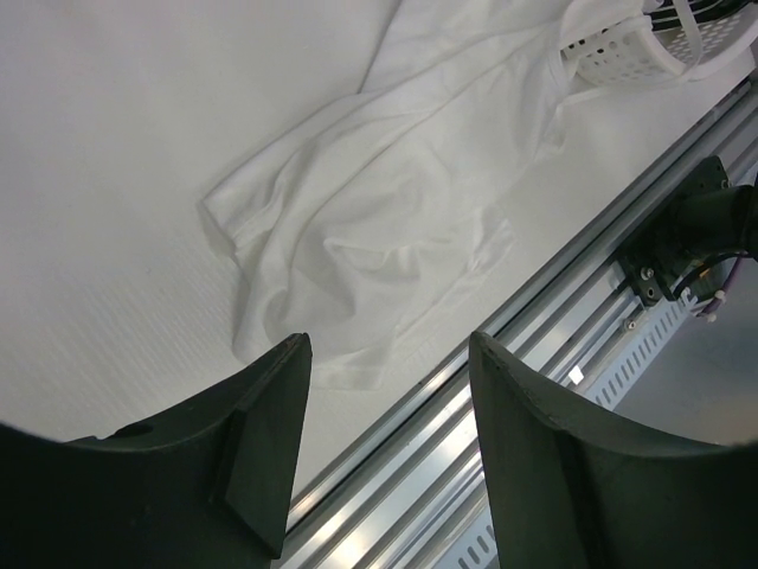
- the metal rail at pixel (532, 320) forward separation from the jaw tips along the gripper's axis: 0.15 m.
- L/R offset from the gripper to the metal rail at pixel (532, 320): 0.12 m right.
